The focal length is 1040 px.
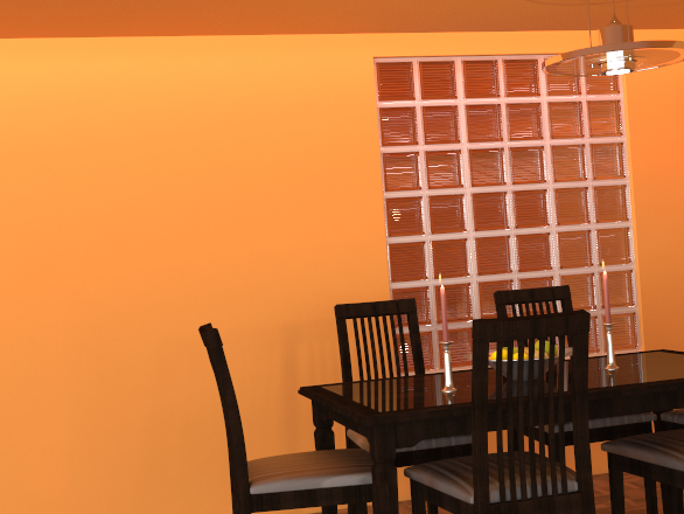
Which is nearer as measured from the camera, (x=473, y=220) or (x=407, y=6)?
(x=407, y=6)

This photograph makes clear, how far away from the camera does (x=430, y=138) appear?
407cm

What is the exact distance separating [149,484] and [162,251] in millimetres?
843

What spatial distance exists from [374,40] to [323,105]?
33cm

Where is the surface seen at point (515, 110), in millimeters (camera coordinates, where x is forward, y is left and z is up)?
(4171, -697, 589)

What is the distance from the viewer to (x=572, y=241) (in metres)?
4.23

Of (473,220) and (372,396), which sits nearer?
(372,396)

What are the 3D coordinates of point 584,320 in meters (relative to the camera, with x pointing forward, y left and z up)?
(2.37, -0.55, -0.15)

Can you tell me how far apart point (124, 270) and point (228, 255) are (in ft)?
1.26

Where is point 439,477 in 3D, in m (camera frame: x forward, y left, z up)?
(2.54, -0.24, -0.54)

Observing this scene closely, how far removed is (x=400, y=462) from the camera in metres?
3.06

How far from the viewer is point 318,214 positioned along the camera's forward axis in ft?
12.9

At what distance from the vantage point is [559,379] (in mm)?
2395

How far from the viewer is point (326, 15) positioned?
324cm

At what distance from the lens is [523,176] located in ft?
13.7

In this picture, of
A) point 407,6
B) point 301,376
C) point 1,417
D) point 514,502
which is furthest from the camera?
point 301,376

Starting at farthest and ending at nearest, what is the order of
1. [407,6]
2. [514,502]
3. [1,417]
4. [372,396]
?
[1,417]
[407,6]
[372,396]
[514,502]

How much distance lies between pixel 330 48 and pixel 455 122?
579 mm

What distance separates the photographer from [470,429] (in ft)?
8.47

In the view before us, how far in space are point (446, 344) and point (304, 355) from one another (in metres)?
1.19

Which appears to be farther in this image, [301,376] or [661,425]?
[301,376]

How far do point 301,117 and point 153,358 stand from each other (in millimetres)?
1054

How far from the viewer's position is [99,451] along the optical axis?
145 inches
